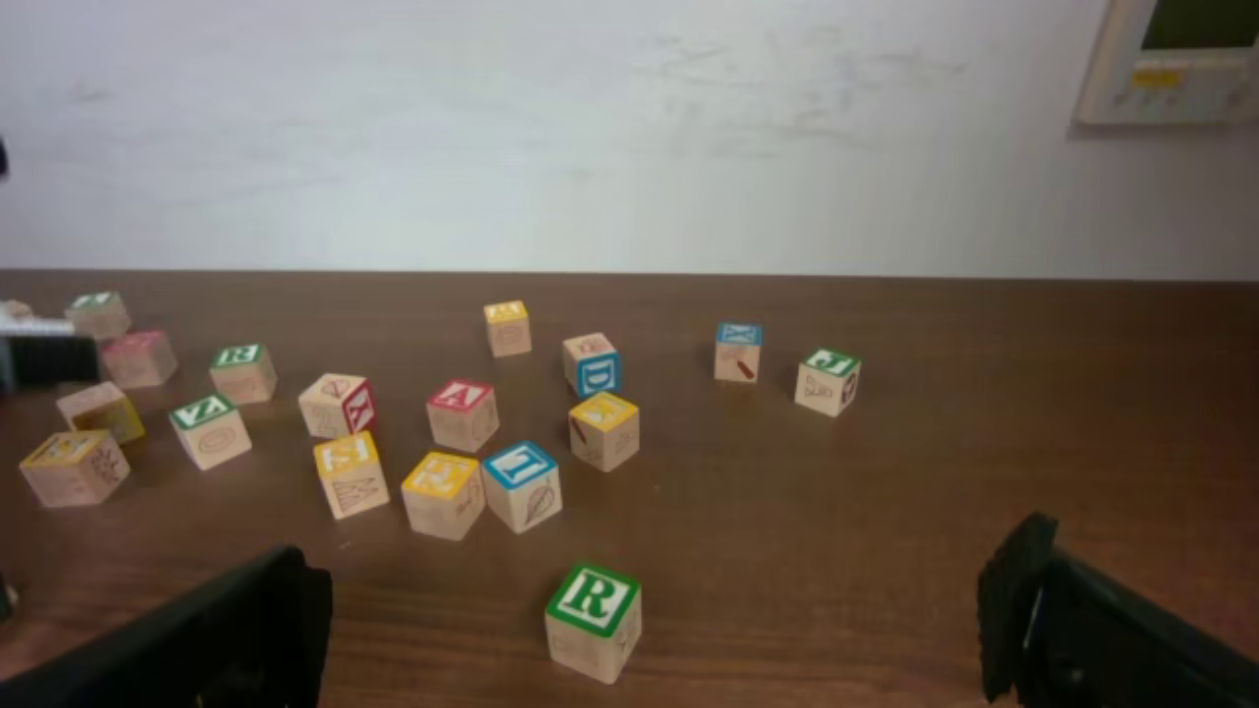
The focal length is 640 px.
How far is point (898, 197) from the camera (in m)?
0.575
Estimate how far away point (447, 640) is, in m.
0.279
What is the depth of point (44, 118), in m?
0.609
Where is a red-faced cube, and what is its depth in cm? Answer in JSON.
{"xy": [461, 404], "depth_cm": 39.0}
